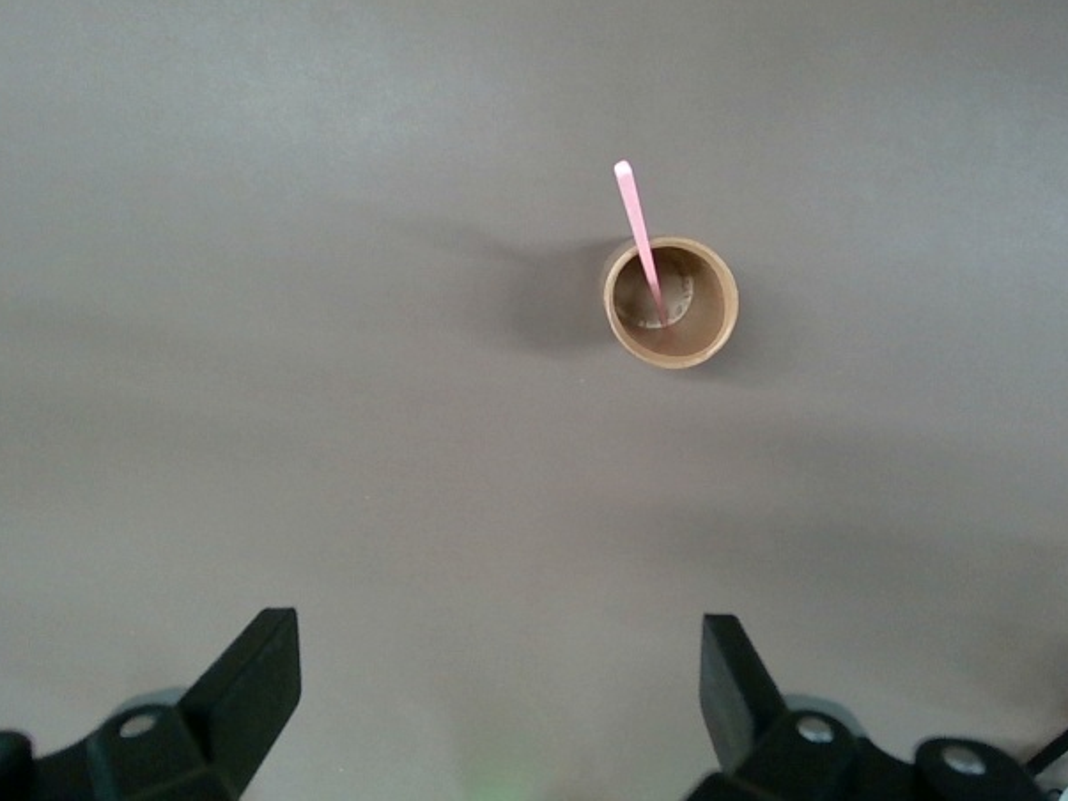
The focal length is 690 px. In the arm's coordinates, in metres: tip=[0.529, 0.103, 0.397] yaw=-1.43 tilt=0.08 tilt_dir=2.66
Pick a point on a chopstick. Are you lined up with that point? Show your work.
Chopstick: at (638, 234)
Where the gripper would land: (557, 361)
Offset right in the picture ≈ 0.051 m
Offset up in the picture ≈ 0.097 m
Picture right, in the arm's axes = (cos(yaw), sin(yaw)) = (cos(-1.43), sin(-1.43)) = (0.140, -0.990)
Picture up, in the arm's axes = (-sin(yaw), cos(yaw)) = (0.990, 0.140)
Move = offset right × picture right + offset up × picture up = 0.051 × (0.140, -0.990) + 0.097 × (0.990, 0.140) = (0.103, -0.037) m
Target = tip + move = (0.529, 0.103) + (0.103, -0.037) = (0.632, 0.066) m
Distance to move = √(0.103² + (-0.037)²) = 0.109 m
Lined up (within 0.02 m)? 0.109 ≥ 0.02, so no
